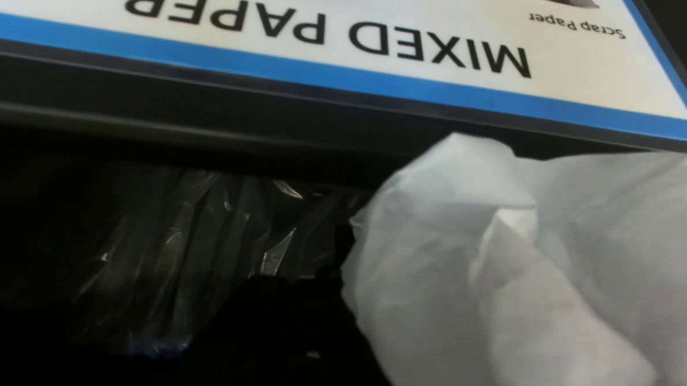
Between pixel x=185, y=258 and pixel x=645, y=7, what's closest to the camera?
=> pixel x=645, y=7
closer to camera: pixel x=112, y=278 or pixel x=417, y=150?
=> pixel x=417, y=150
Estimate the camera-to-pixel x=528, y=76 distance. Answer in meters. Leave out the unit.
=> 0.161
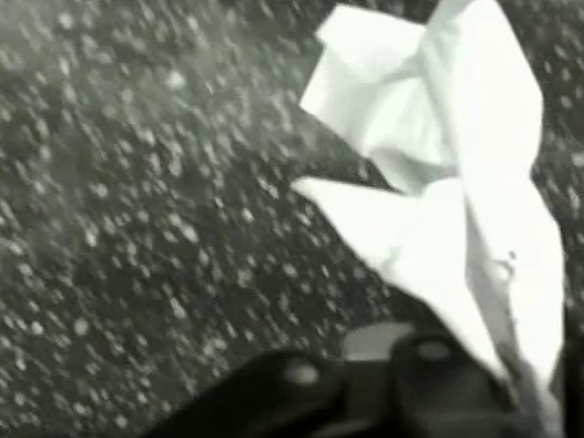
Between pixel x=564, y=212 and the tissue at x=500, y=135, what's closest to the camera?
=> tissue at x=500, y=135
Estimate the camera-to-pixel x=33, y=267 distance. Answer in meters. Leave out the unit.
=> 0.237
